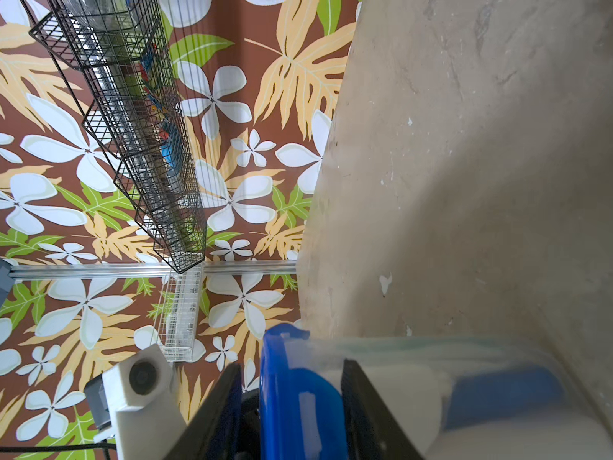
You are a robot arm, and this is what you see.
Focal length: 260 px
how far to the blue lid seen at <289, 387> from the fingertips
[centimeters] 0.6 centimeters
